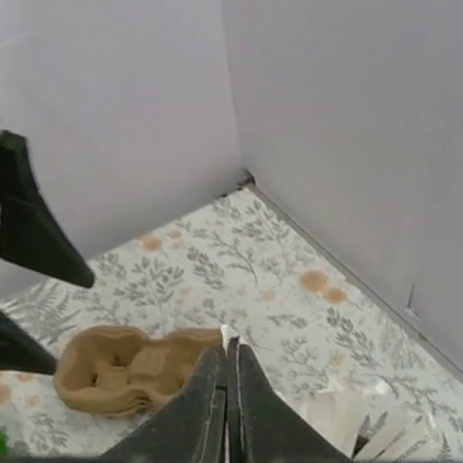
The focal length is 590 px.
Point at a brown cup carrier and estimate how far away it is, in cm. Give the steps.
Pixel: (116, 372)
Edges: (137, 411), (138, 330)
Span in the image = sqrt((138 - 137)^2 + (411 - 330)^2) = 81 px
Real span ≈ 9.5 cm
Distance from the camera = focal length * real span / span in the image = 590 * 9.5 / 81 = 69.2 cm
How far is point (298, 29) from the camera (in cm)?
70.5
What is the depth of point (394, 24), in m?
0.568
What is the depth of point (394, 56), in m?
0.586
